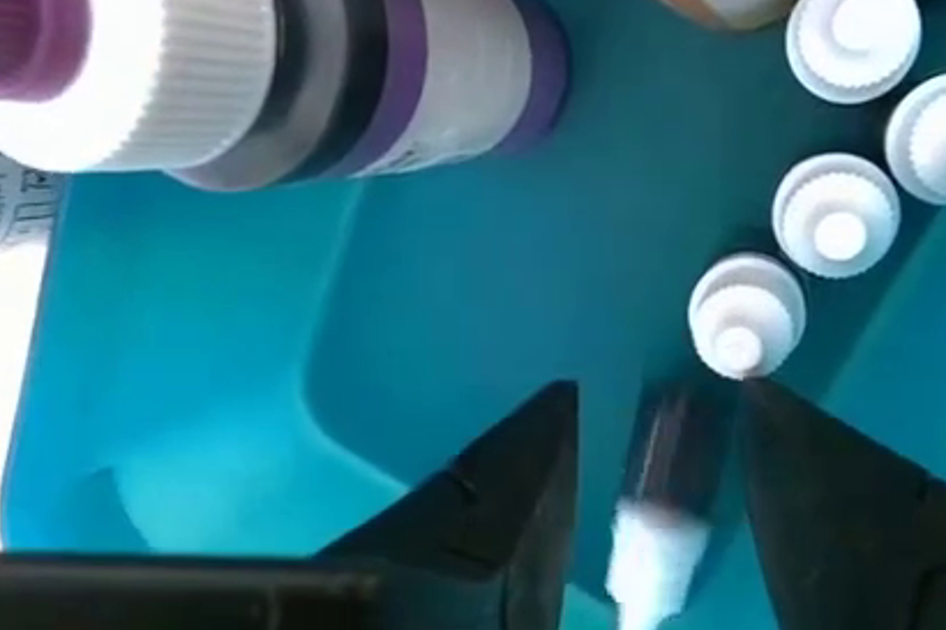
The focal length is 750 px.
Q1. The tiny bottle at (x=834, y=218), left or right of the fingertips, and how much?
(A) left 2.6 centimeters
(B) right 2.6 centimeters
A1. (B) right 2.6 centimeters

